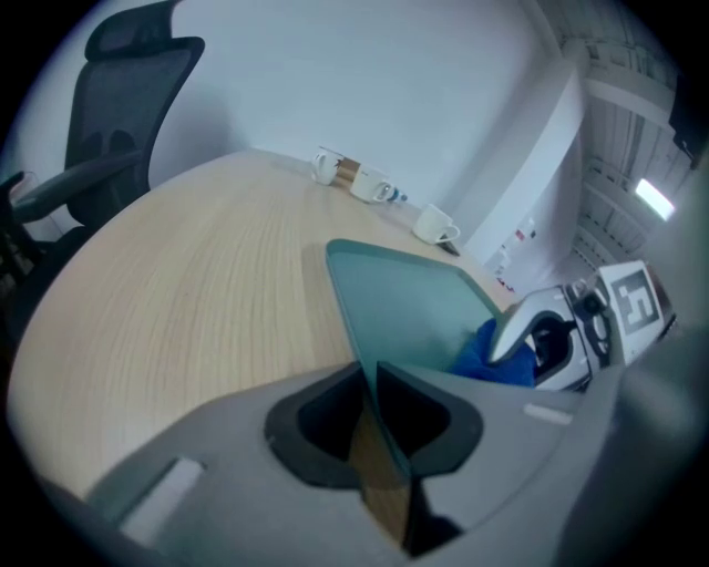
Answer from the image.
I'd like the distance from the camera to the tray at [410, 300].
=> 19.7 cm
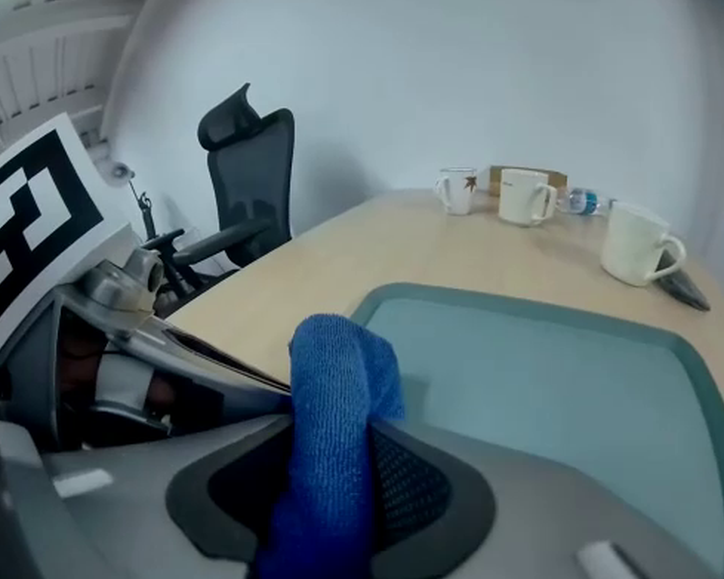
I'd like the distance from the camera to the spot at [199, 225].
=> 167.7 cm
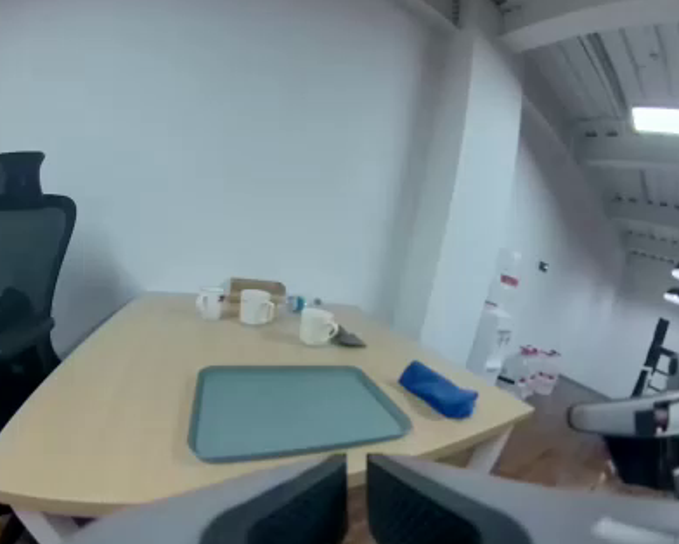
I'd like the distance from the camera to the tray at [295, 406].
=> 38.1 cm
